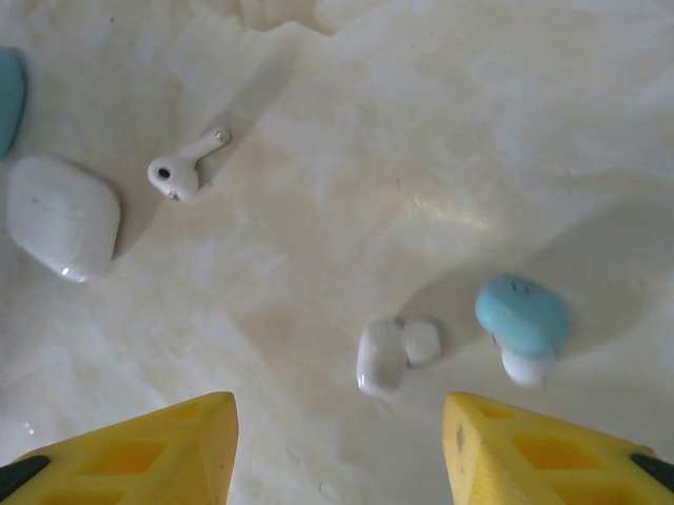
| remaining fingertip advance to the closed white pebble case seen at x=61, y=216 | 9 cm |
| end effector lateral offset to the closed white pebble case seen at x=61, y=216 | 11 cm left |
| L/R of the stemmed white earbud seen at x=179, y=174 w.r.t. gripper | left |
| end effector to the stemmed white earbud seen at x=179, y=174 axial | 7 cm |
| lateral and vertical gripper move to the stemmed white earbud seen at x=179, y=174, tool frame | 5 cm left, then 4 cm up |
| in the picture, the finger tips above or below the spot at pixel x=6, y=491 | above |
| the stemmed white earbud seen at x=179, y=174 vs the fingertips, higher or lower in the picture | higher |
